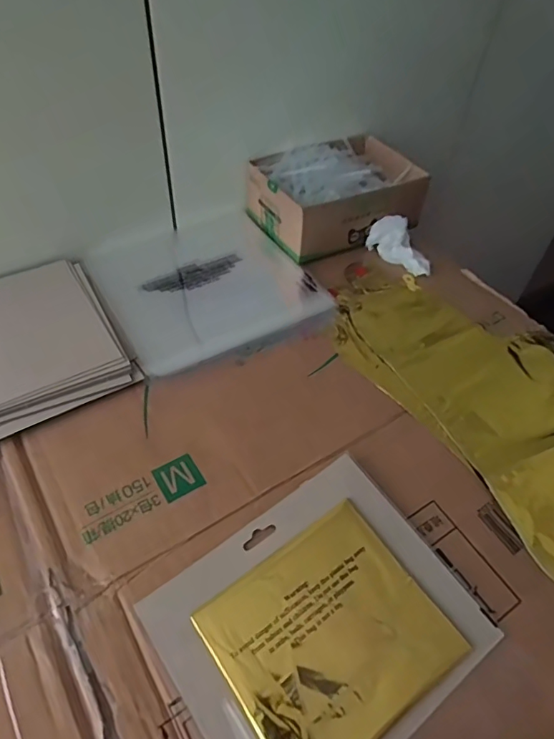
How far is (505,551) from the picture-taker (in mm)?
386

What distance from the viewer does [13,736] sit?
0.297 meters

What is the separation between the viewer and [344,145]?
25.63 inches

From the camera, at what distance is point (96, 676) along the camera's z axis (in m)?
0.319

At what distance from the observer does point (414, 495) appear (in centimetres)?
40.4

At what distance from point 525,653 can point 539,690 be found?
0.022 metres

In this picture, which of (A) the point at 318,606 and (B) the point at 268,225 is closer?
(A) the point at 318,606

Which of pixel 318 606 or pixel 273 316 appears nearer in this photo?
pixel 318 606

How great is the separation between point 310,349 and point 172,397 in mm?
145

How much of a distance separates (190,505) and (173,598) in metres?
0.069

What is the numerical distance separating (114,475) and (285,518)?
14.2cm

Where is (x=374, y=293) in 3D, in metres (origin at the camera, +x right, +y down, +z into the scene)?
(0.108, -0.083, 0.559)

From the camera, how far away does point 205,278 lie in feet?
1.862

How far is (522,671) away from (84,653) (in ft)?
0.945

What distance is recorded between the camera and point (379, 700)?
1.027ft

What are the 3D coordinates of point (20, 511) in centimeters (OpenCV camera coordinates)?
(-19.4, 10.8, 38.3)

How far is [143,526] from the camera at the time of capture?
37.9cm

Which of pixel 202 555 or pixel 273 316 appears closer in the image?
pixel 202 555

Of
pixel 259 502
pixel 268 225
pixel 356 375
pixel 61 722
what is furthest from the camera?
pixel 268 225

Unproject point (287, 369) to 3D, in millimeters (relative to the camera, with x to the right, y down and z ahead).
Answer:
(10, 0, 485)

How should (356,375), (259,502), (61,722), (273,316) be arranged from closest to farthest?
(61,722) < (259,502) < (356,375) < (273,316)

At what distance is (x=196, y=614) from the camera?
0.336m

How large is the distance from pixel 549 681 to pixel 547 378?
0.266 metres
